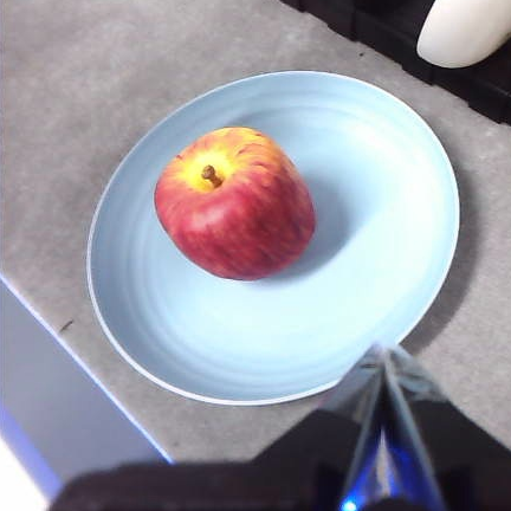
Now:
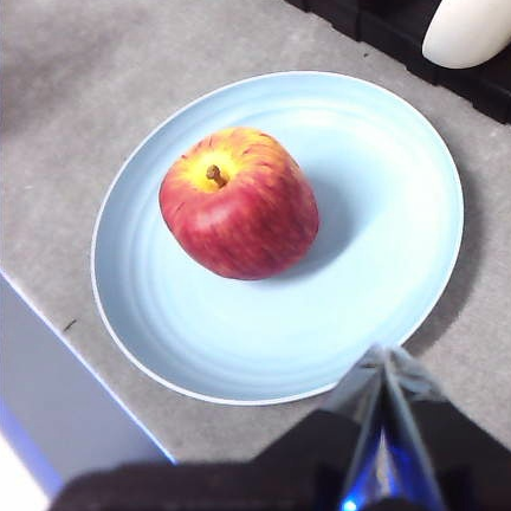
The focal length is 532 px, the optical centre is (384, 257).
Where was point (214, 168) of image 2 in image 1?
[210, 168]
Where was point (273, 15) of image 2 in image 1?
[269, 15]
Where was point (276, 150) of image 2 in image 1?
[271, 150]
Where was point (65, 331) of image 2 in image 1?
[62, 332]
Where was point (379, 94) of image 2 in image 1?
[375, 93]
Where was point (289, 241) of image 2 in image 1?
[285, 241]
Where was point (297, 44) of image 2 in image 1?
[293, 44]
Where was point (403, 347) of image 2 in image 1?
[401, 346]
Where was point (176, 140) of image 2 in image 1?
[172, 140]
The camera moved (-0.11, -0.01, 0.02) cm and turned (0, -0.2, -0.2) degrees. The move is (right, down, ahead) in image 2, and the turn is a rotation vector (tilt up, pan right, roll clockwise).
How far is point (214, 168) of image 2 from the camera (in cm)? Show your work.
In image 1: (210, 168)
Lens distortion: small
Without the rotation = (210, 168) rotated by (0, 0.2, 0.2) degrees = (212, 167)
Shift in x = 212 - 214 = -2 px, too small to triangulate
Estimated depth ≈ 24.9 cm
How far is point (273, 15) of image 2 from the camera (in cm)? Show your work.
In image 1: (269, 15)
Lens distortion: small
Without the rotation = (269, 15) rotated by (0, 0.2, 0.2) degrees = (272, 15)
Shift in x = 272 - 273 = -1 px, too small to triangulate
Estimated depth ≈ 39.0 cm
